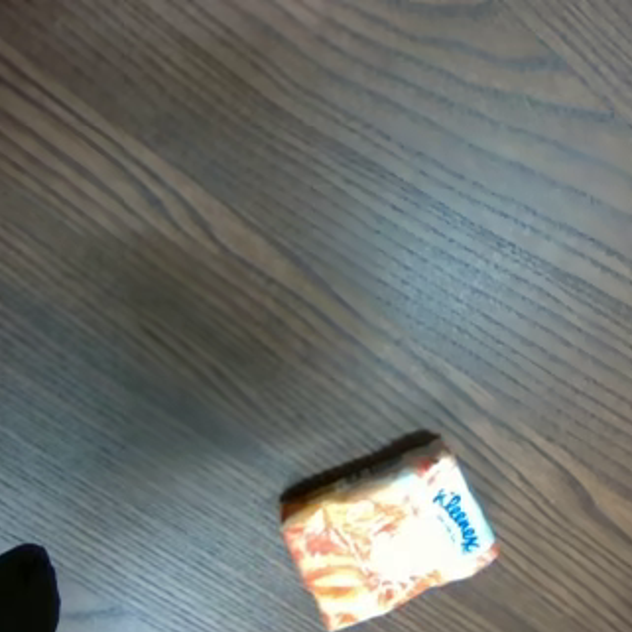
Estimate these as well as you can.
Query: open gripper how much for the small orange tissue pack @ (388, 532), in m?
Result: That'd be about 0.072 m.
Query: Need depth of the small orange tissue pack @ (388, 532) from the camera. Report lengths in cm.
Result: Somewhere near 24.7 cm.
